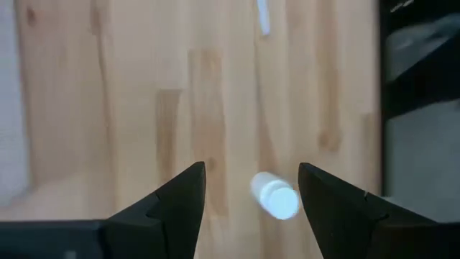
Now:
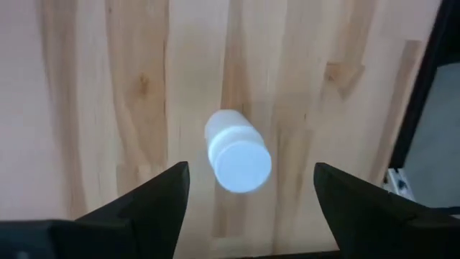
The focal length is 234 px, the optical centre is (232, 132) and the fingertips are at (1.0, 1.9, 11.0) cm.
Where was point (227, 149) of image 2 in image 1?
[272, 194]
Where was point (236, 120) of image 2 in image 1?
[272, 177]
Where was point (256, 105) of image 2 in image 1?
[281, 166]
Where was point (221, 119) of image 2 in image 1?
[262, 178]
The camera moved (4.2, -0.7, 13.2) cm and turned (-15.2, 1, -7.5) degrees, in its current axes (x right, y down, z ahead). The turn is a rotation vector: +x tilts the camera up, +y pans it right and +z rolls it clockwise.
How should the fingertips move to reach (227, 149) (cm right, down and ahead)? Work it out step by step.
In image 1: (272, 194)
Lens distortion: small
Without the rotation = (272, 194) rotated by (15.2, -1, 7.5) degrees = (262, 135)
Shift in x = 262 - 227 = 35 px
Pixels from centre = 262 - 232 = 30 px
Depth = (focal length · move right - pixels from centre · move ahead) / shift = (234 · 4.2 - 30 · 13.2) / 35 = (982.8 - 396) / 35 = 586.8 / 35 = 16.8 cm
Right of the camera = (x - centre x) · depth / focal length = (227 - 232) · 16.8 / 234 = -0.4 cm
Down from the camera = (y - centre y) · depth / focal length = (149 - 132) · 16.8 / 234 = 1.2 cm
Offset = (right, down, depth) - fingertips = (-0.4, 1.2, 16.8) - (1.0, 1.9, 11.0) = (-1.4, -0.7, 5.8) cm
Between the fingers? no
